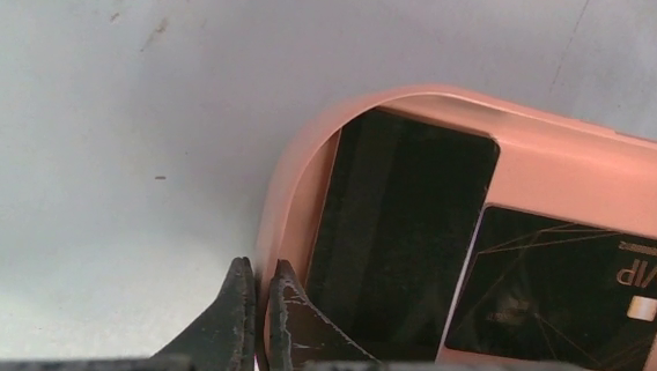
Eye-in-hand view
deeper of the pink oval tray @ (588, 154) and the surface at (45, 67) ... the pink oval tray @ (588, 154)
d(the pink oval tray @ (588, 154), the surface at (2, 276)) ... 19 cm
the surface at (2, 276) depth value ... 13 cm
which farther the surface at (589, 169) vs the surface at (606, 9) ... the surface at (606, 9)
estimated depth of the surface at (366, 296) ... 16 cm
